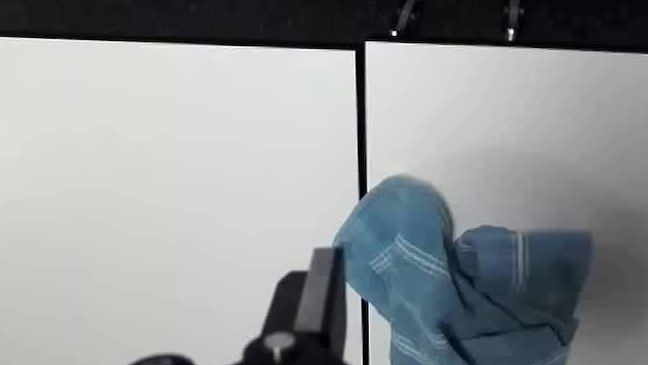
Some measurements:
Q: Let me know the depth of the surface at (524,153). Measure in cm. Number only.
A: 58.9
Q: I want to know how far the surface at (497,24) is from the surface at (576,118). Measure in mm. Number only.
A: 639
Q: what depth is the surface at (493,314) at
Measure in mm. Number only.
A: 605
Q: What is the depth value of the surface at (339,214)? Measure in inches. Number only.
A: 26.3
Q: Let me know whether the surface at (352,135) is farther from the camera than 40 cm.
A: Yes
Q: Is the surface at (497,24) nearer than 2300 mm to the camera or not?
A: Yes
